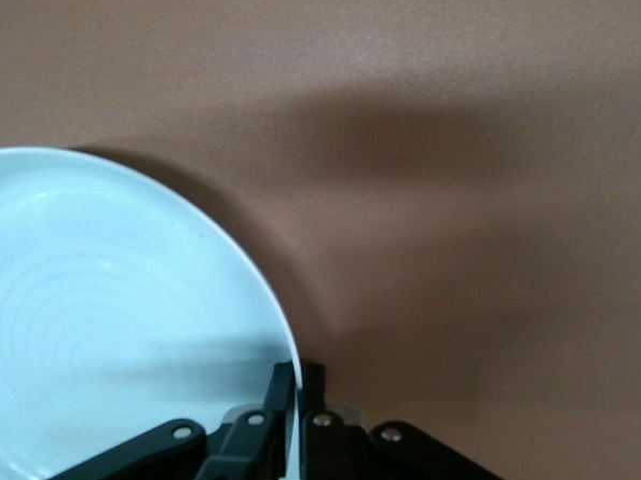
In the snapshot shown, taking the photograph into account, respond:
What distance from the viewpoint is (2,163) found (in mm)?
142

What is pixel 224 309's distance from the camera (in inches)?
6.08

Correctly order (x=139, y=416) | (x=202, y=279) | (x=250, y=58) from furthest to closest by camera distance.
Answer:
(x=139, y=416) → (x=202, y=279) → (x=250, y=58)

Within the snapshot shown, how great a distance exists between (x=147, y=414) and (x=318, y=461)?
0.107 metres

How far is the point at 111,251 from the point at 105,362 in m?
0.048

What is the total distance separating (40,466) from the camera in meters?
0.184

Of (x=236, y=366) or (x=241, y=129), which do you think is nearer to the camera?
(x=241, y=129)

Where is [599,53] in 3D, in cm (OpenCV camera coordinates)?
(7.8, -5.2, 11.4)

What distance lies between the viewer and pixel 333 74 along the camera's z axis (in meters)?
0.128

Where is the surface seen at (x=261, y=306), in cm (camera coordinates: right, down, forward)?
(-2.1, 2.4, 15.1)

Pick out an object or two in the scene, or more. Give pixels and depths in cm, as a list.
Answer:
- plate (101, 324): 16.3 cm

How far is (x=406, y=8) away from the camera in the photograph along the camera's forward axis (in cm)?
11.9

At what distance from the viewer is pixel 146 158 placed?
146 millimetres

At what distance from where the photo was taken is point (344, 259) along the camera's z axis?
5.63 inches

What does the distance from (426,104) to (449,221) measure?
0.037 metres

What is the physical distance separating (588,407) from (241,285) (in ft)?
0.424

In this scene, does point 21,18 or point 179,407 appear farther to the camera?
point 179,407

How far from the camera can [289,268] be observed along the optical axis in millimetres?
148
